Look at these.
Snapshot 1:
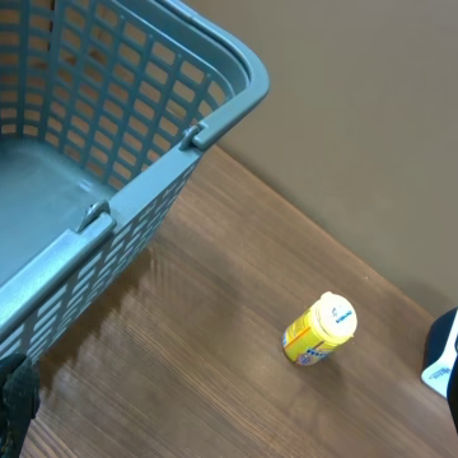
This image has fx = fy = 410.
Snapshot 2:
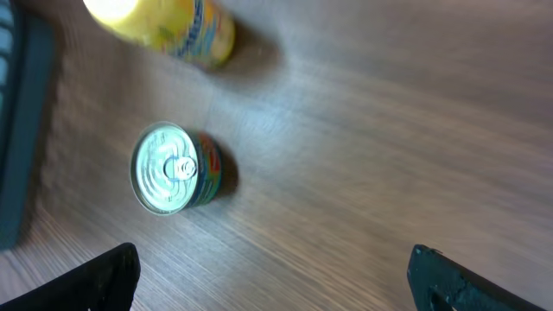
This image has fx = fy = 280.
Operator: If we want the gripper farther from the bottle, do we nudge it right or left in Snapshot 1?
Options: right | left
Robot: left
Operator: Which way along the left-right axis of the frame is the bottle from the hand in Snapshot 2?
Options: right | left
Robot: left
